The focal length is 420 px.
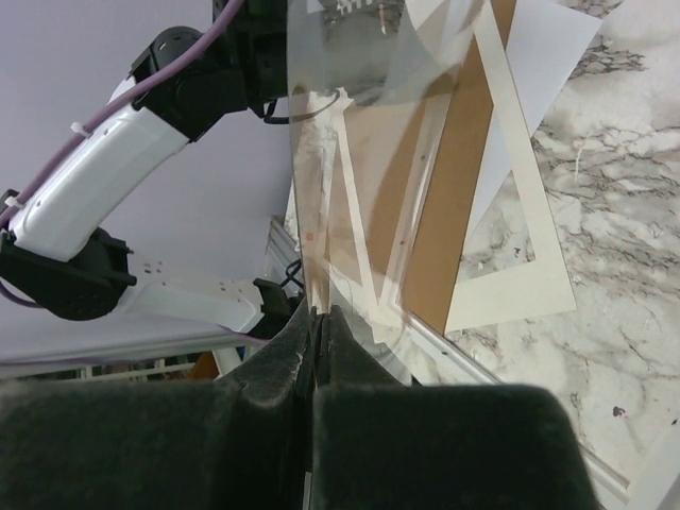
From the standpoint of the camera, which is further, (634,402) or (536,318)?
(536,318)

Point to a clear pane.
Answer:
[351, 159]

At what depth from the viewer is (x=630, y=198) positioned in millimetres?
307

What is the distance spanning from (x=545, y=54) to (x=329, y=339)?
370 millimetres

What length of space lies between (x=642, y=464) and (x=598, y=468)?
0.115 ft

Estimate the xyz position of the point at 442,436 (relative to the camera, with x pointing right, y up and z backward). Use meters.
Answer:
(0.008, -0.014, -0.032)

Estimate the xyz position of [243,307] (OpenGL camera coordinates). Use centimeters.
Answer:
(-13.8, -6.9, -58.0)

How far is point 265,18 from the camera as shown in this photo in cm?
32.7

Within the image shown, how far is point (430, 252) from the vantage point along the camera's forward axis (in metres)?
0.49

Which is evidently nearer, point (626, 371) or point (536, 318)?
point (626, 371)

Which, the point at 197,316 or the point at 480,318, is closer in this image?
the point at 480,318

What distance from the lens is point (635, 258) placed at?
305 mm

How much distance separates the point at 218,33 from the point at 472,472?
359mm

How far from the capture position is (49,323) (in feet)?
2.47

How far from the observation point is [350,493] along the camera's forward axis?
3.0cm

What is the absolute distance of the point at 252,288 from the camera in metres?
0.61

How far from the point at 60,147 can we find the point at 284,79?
50.5 cm

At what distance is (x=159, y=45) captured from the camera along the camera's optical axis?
13.20 inches
